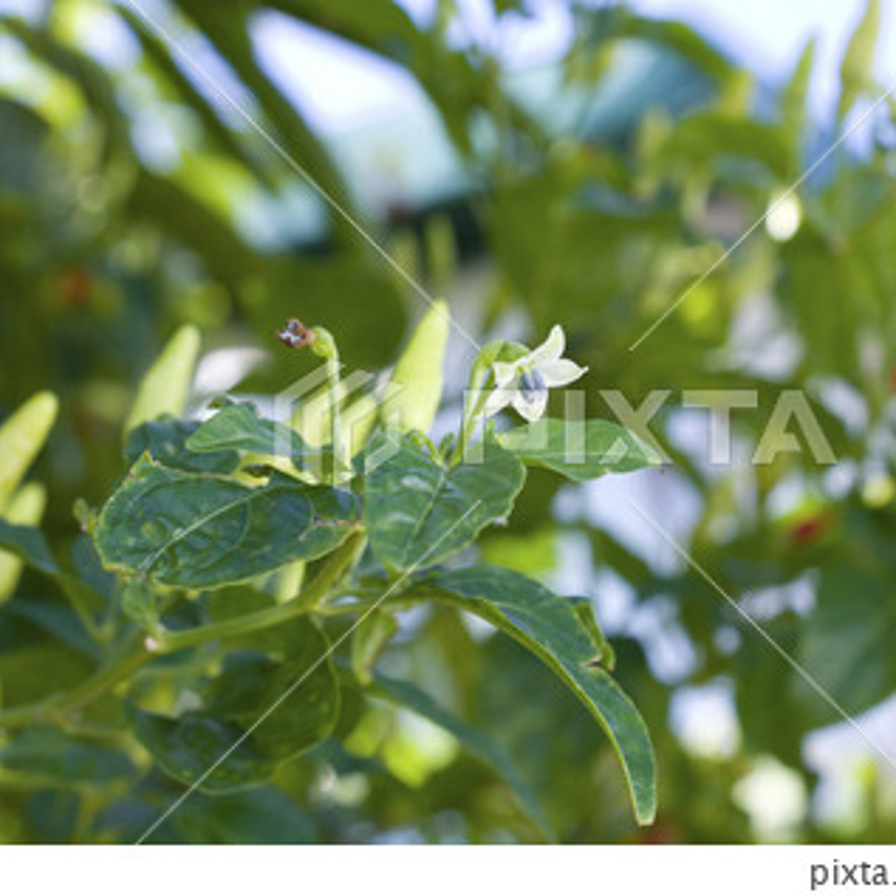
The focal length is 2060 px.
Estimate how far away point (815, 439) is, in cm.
56.8
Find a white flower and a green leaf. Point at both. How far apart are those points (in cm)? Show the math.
White flower: pixel (532, 380), depth: about 34.6 cm
Green leaf: pixel (216, 527), depth: about 32.6 cm
Gap in the image plane: about 5.5 cm
Depth gap = 34.6 - 32.6 = 2.0 cm
Total distance = sqrt(gap in the image plane^2 + depth gap^2) = sqrt(5.5^2 + 2.0^2) = 5.9 cm
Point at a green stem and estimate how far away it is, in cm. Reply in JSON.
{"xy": [332, 394], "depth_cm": 33.9}
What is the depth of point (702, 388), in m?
0.58
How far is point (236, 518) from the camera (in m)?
0.33
